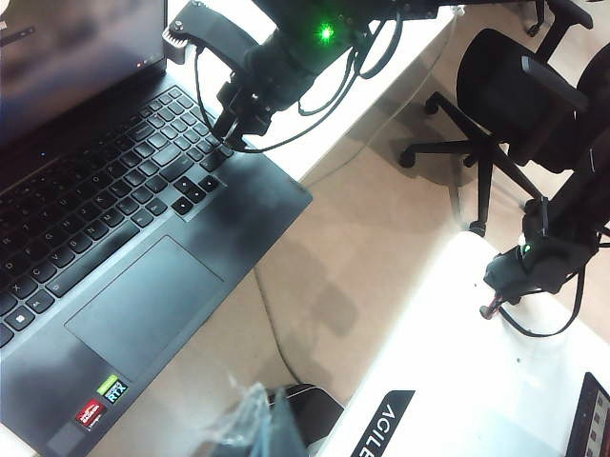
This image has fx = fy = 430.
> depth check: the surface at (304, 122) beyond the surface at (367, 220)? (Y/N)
N
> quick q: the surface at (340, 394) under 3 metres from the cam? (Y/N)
Y
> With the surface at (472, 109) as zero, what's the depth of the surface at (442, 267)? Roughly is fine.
roughly -0.9 metres
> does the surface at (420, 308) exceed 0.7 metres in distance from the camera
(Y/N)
N
